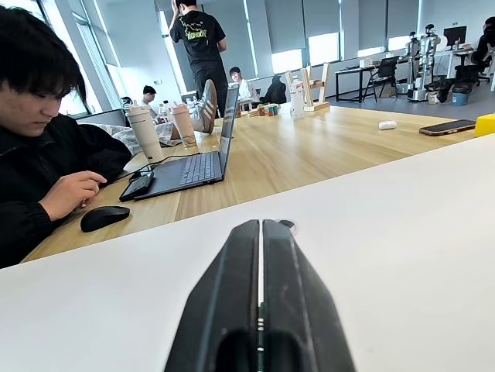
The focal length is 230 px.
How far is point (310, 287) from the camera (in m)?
0.061
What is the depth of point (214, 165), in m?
0.672
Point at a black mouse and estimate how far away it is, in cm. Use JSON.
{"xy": [104, 218], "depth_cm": 47.8}
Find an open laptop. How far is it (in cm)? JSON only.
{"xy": [192, 165], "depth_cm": 71.3}
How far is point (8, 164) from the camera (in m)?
0.516
